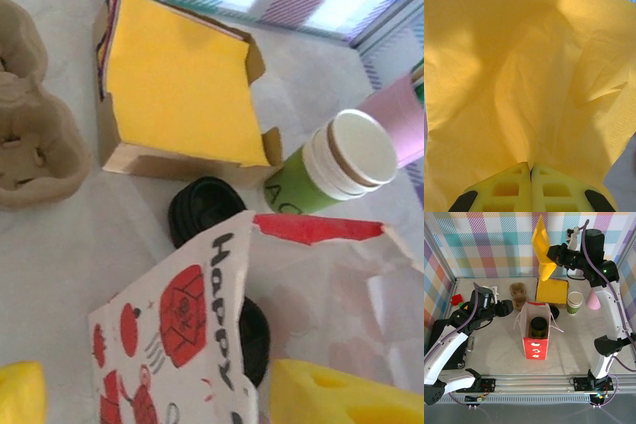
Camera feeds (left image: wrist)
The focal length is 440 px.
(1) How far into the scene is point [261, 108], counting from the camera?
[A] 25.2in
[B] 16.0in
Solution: [A]
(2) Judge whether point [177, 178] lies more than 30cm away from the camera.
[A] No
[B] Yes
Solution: [B]
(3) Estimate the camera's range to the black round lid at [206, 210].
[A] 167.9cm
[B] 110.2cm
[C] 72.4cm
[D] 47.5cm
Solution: [D]
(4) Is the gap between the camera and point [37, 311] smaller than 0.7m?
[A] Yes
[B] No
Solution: [A]
